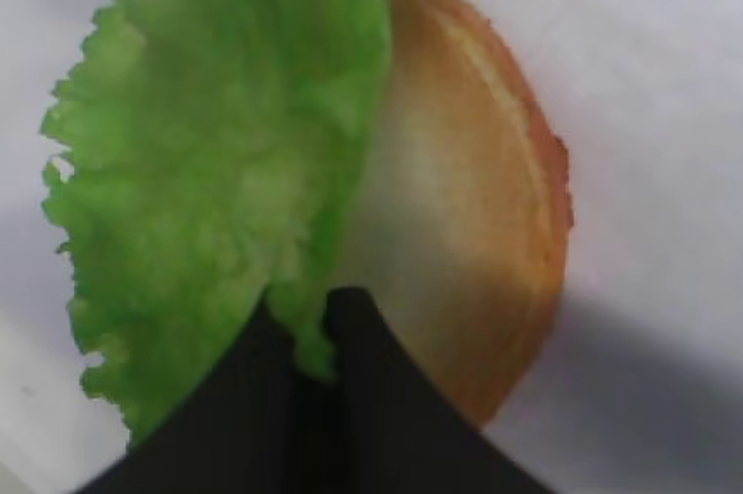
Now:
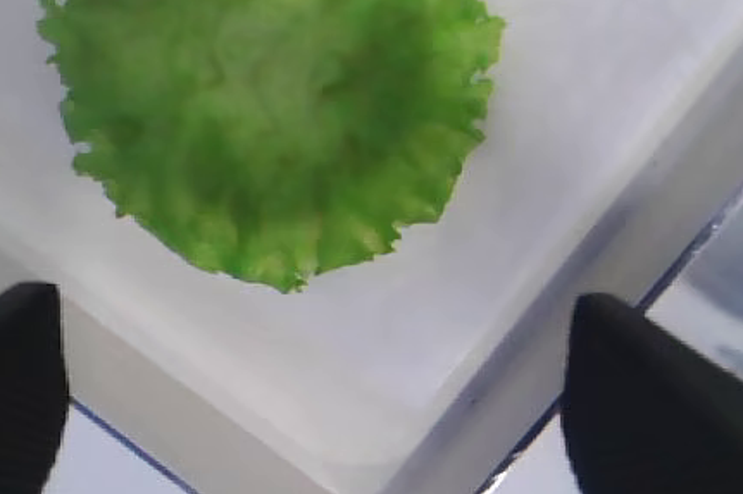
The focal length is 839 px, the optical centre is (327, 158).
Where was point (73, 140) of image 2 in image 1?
[83, 349]
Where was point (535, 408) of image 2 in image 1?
out of view
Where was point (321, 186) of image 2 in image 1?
hidden
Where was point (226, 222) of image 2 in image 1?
hidden
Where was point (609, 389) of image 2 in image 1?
on the gripper
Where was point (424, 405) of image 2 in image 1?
out of view
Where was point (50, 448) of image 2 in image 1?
on the gripper
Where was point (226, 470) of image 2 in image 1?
out of view
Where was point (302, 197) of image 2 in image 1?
hidden
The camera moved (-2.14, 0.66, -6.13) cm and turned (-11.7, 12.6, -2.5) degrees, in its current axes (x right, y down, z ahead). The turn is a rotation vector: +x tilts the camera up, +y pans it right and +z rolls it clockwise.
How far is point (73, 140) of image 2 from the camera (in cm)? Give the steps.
Match in image 1: (83, 349)
Lens distortion: small
With the camera's turn undone = (83, 349) rotated by (11.7, -12.6, 2.5) degrees = (-131, 168)
Disparity in x = -131 − 73 = -204 px
Pixels from centre = -131 − 327 = -458 px
Depth = (focal length × move right − pixels from centre × move ahead) / disparity = (839 × (-2.14) − (-458) × (-6.13)) / (-204) = (-1795.46 − 2807.54) / (-204) = -4603 / (-204) = 22.6 cm
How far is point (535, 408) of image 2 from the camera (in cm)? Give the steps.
Match in image 1: out of view, so can't triangulate
Depth by eye ≈ 21.1 cm
